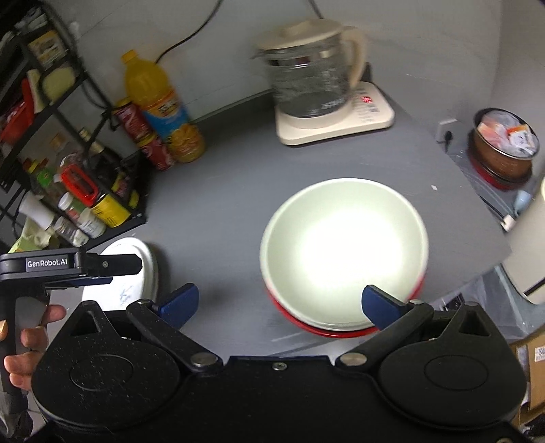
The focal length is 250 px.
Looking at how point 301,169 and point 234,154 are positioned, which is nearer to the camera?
point 301,169

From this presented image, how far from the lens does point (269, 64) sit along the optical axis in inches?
13.64

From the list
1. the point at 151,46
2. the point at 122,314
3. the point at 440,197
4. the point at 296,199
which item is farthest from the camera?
the point at 151,46

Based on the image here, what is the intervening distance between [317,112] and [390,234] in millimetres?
256

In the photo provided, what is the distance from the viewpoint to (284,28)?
31.3cm

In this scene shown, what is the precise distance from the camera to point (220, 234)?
0.395 m

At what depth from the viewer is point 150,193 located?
515mm

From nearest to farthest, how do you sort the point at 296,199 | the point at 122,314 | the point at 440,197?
the point at 122,314, the point at 296,199, the point at 440,197

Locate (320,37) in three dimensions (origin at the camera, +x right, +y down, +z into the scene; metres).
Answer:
(0.058, -0.269, 0.286)

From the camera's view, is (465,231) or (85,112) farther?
(85,112)

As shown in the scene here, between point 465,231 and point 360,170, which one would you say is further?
point 360,170

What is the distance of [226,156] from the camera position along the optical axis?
19.48 inches

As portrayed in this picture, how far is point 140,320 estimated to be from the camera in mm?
71

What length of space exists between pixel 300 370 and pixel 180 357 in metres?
0.031

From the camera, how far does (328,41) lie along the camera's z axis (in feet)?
0.969

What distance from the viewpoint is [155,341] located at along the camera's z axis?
63 millimetres

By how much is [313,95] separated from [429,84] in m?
0.463

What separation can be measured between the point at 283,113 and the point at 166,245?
32.1cm

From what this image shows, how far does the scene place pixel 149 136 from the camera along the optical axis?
0.468 m

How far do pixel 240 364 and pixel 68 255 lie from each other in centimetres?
16.8

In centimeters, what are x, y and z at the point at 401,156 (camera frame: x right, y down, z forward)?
(20.2, -11.2, 37.4)

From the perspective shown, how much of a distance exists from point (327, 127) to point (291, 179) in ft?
0.385

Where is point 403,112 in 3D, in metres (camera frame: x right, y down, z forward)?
(0.247, -0.223, 0.425)
